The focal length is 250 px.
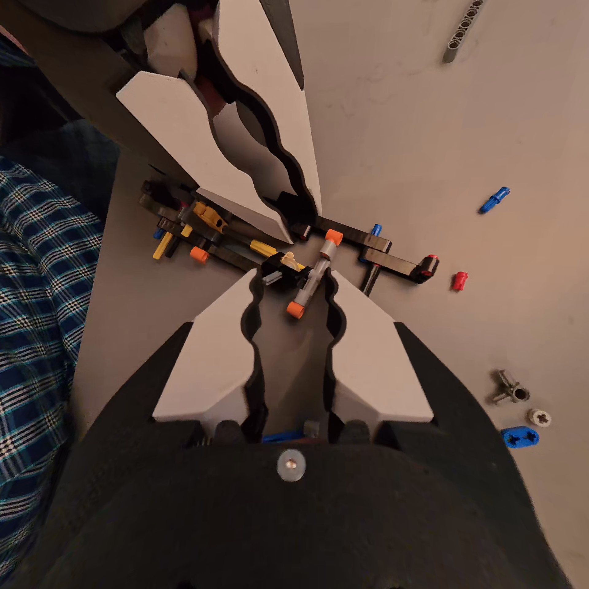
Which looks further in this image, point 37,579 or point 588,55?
point 588,55

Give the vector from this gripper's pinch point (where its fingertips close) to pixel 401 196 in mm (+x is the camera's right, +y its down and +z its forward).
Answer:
(67, -47, 4)

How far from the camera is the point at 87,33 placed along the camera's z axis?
81 millimetres

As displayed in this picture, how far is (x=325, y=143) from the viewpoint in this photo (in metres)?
0.172

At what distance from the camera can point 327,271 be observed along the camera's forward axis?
0.127m

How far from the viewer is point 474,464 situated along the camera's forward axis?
0.053 m

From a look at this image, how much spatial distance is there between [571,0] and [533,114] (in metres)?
0.082

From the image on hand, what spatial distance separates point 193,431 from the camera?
0.192 feet

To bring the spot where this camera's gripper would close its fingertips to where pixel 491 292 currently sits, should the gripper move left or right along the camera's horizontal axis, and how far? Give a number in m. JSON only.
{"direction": "right", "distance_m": 0.109}

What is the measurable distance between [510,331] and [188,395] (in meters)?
0.159

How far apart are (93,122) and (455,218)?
0.592 feet

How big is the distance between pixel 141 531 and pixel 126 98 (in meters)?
0.129

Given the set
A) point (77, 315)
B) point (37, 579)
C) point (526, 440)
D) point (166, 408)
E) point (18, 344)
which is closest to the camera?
point (37, 579)

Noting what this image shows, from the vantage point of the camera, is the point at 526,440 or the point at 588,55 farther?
the point at 588,55

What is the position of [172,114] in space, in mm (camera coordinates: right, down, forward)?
(-49, -73, 100)

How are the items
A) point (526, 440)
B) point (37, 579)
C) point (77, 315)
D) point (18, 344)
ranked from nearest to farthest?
point (37, 579), point (526, 440), point (18, 344), point (77, 315)

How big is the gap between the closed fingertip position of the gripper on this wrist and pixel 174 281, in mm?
90

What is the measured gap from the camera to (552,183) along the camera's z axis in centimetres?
14.0

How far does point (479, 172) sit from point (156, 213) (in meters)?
0.212

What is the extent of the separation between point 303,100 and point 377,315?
0.107 meters

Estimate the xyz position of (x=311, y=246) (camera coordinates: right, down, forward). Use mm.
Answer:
(11, -31, 162)

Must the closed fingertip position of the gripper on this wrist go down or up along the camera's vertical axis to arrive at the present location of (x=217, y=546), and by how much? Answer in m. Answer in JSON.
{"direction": "down", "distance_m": 0.055}

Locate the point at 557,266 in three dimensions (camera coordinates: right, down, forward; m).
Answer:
(0.142, -0.015, 0.133)

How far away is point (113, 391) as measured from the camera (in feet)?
0.563

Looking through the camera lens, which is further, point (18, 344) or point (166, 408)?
point (18, 344)

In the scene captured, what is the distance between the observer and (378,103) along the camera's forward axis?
0.169 meters

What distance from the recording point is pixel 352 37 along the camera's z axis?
7.15 inches
